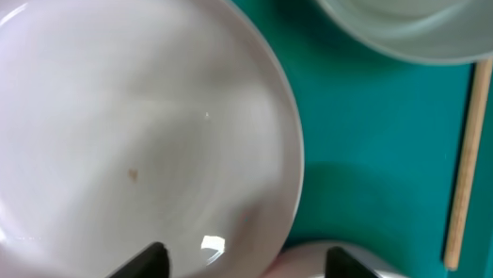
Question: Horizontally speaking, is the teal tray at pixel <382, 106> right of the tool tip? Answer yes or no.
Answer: Yes.

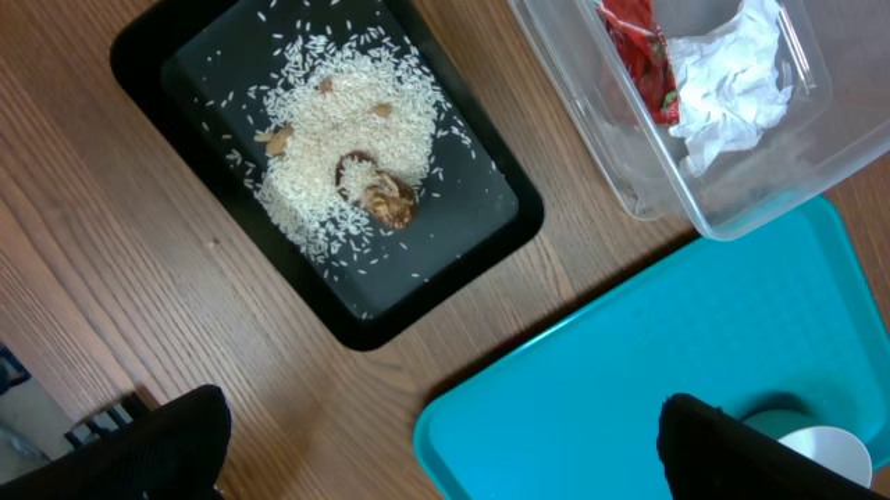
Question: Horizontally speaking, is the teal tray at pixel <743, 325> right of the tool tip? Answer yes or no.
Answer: Yes.

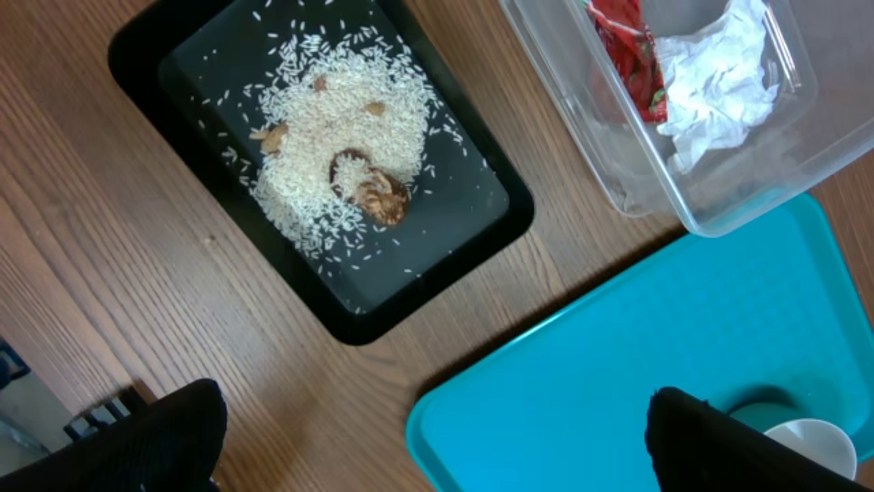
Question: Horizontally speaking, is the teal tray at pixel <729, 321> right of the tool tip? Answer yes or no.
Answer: Yes.

